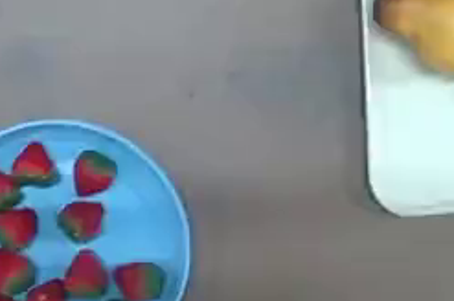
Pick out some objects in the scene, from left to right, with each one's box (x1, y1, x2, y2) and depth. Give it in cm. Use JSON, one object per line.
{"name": "red strawberry", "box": [11, 141, 59, 185], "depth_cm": 51.5}
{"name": "red strawberry", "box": [57, 200, 105, 242], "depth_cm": 51.7}
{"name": "red strawberry", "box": [64, 250, 108, 297], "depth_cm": 52.9}
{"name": "red strawberry", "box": [74, 150, 118, 196], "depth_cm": 52.7}

